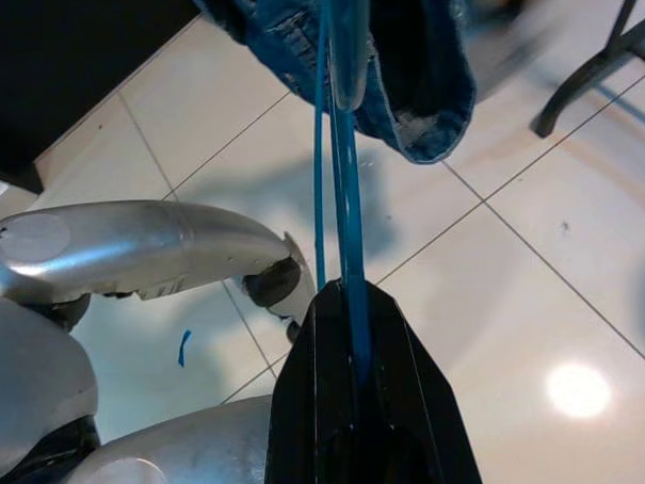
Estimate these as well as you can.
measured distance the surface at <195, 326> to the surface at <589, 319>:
824 millimeters
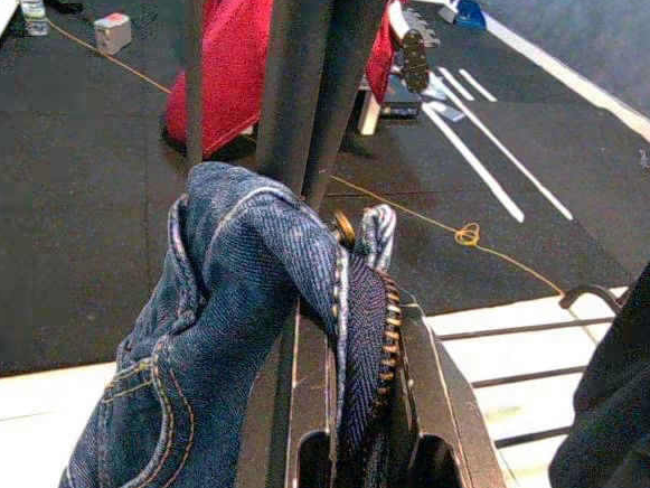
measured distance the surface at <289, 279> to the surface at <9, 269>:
1065 millimeters
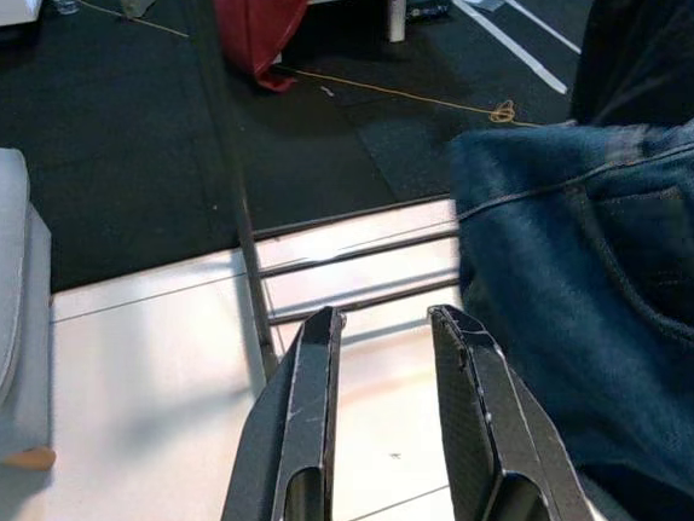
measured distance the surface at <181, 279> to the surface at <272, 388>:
1039 millimeters
